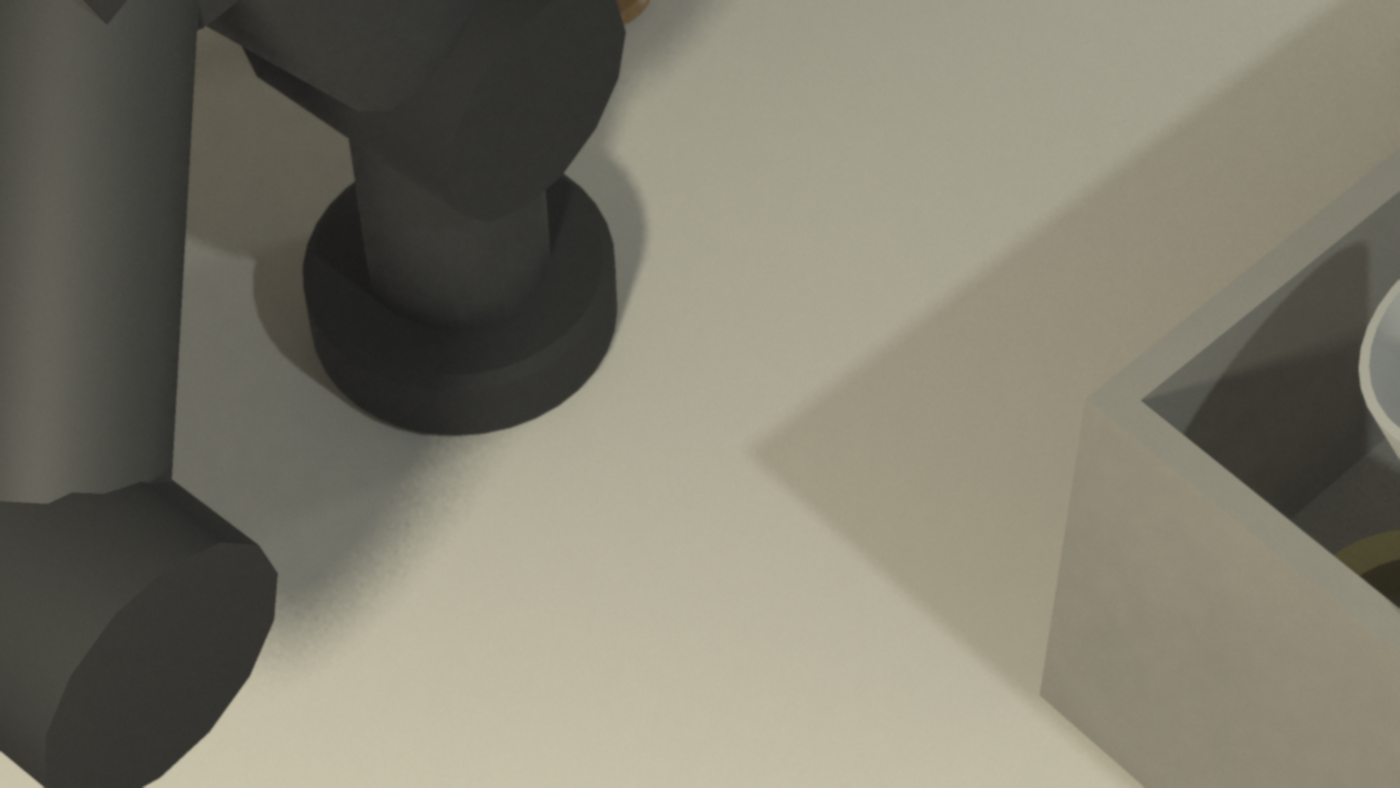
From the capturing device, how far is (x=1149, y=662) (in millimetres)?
989

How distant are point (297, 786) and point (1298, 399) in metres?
0.352

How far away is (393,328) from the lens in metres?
1.112

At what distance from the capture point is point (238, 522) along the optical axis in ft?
3.630

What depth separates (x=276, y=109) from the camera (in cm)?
121.9

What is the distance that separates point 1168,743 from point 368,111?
326mm

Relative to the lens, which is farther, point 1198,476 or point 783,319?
point 783,319

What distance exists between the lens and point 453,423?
111.6 cm

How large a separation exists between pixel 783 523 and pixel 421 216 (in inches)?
6.59

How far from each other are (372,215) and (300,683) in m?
0.161

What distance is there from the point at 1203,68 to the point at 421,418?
0.343m

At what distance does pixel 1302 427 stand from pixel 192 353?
1.310ft

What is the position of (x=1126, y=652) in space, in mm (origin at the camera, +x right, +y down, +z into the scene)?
(135, 82, 997)

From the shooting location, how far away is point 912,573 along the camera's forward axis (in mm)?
1092

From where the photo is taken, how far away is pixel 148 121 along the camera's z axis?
0.826 metres

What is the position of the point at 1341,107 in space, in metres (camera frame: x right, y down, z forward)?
(0.247, -0.110, 1.216)

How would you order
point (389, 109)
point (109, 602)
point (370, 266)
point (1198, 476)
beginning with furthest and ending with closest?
point (370, 266)
point (389, 109)
point (1198, 476)
point (109, 602)

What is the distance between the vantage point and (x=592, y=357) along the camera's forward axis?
1.130 meters

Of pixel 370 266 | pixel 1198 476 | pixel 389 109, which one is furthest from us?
pixel 370 266

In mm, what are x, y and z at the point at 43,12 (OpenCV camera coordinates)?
(-169, -98, 812)

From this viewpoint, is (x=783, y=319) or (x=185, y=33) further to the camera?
(x=783, y=319)

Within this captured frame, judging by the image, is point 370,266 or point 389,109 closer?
point 389,109

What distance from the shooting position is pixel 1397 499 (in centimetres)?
110.5
